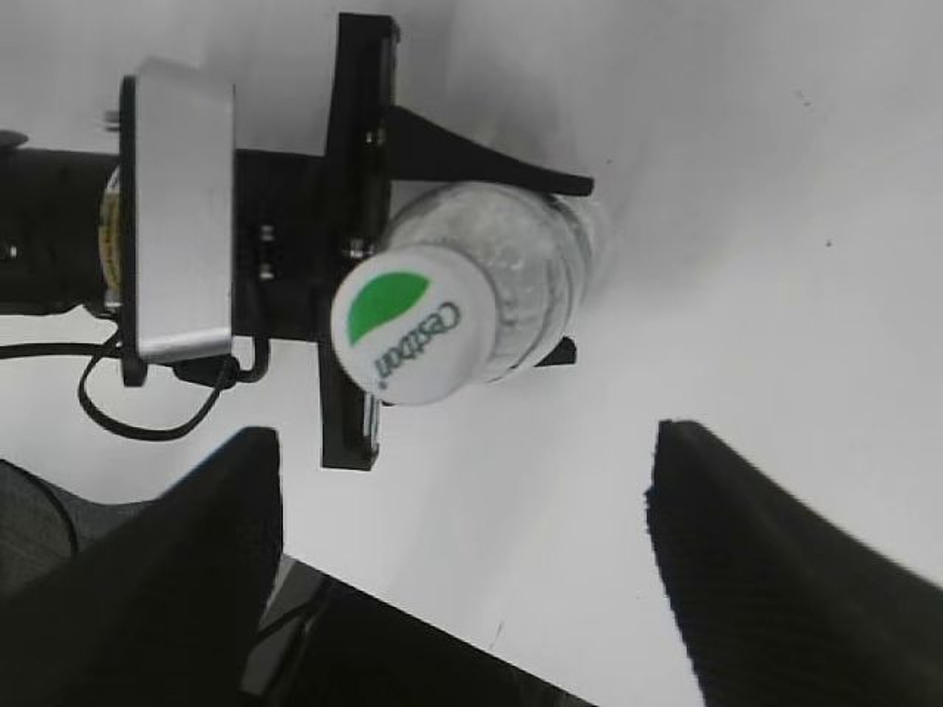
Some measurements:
To bring the jaws onto the cap at column 402, row 323 vertically in the wrist view, the gripper should travel two centimetres up.
With respect to the gripper tips, the lateral displacement of the cap at column 402, row 323 is one centimetre left.
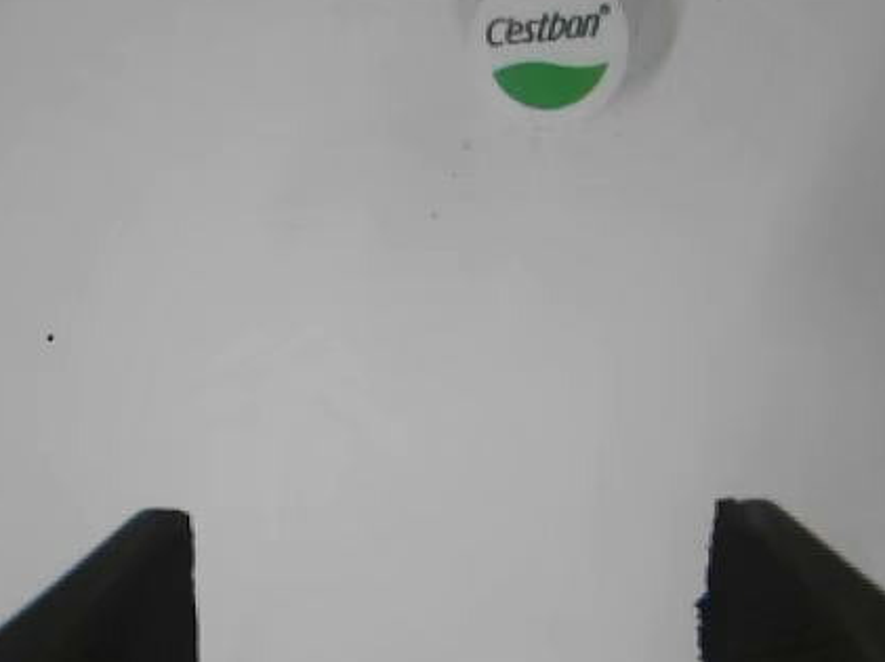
To bring the jaws onto the cap at column 551, row 34 vertically in the wrist view, the gripper should travel five centimetres up.
With respect to the gripper tips, the lateral displacement of the cap at column 551, row 34 is two centimetres right.
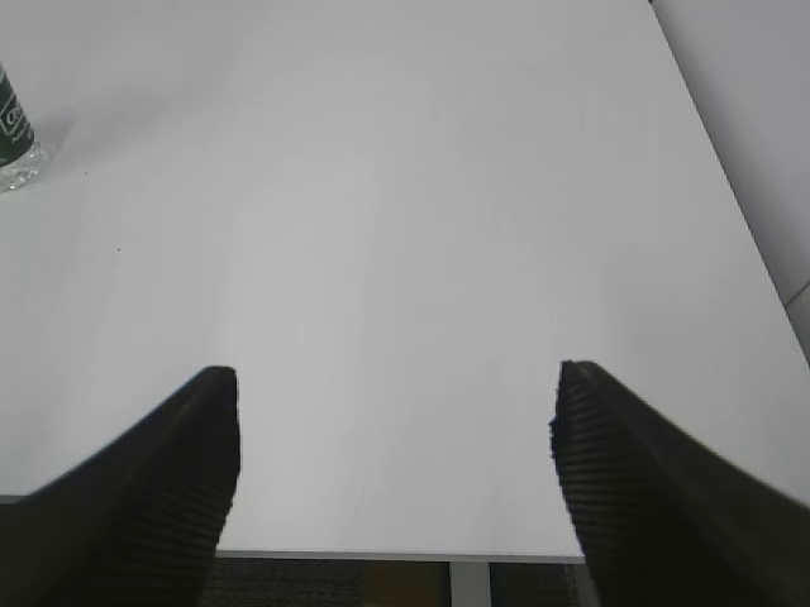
With respect to the gripper tips, the lateral displacement of the bottle at column 12, row 138 is twenty-five centimetres left.
